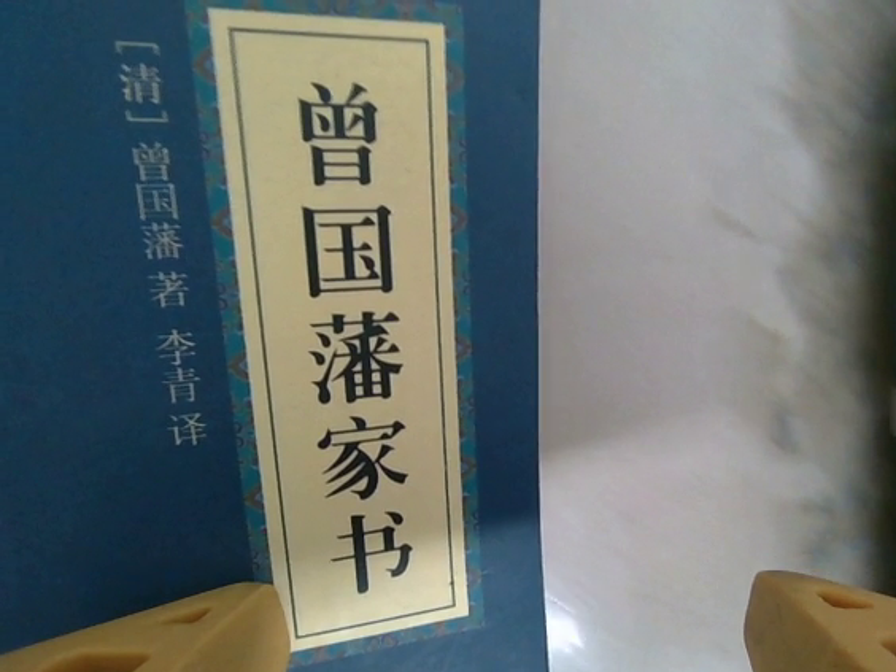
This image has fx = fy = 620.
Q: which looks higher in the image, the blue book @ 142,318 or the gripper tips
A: the blue book @ 142,318
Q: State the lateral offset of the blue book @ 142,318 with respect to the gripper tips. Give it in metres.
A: left by 0.048 metres
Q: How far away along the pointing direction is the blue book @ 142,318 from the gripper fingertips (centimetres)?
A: 0.5 centimetres
